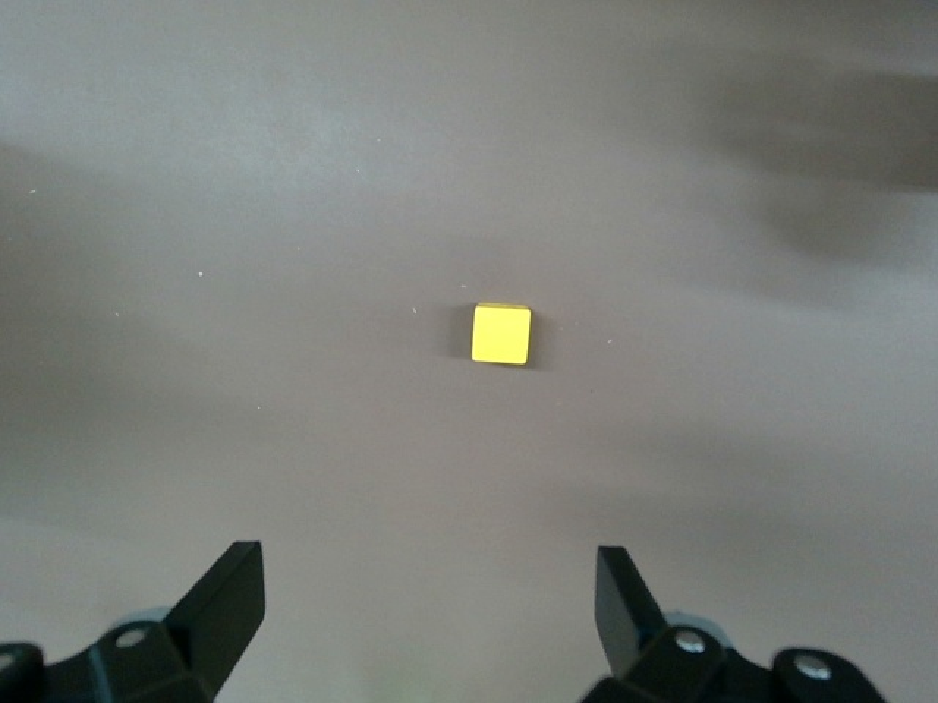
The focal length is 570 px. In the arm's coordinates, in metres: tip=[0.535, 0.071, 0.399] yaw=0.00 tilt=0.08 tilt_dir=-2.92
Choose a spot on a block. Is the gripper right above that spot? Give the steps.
Block: at (499, 334)
Where the gripper would land: (490, 364)
Error right in the image: about 0.008 m
Error up in the image: about 0.029 m
Image right, in the arm's axes = (cos(yaw), sin(yaw)) = (cos(0.00), sin(0.00)) = (1.000, 0.000)
Image up, in the arm's axes = (-sin(yaw), cos(yaw)) = (0.000, 1.000)
Move = error right * image right + error up * image up = 0.008 * (1.000, 0.000) + 0.029 * (0.000, 1.000) = (0.008, 0.029) m
Target = tip + move = (0.535, 0.071) + (0.008, 0.029) = (0.543, 0.100) m
Distance to move = sqrt(0.008^2 + 0.029^2) = 0.030 m
Lined up (within 0.02 m)? 0.030 >= 0.02, so no
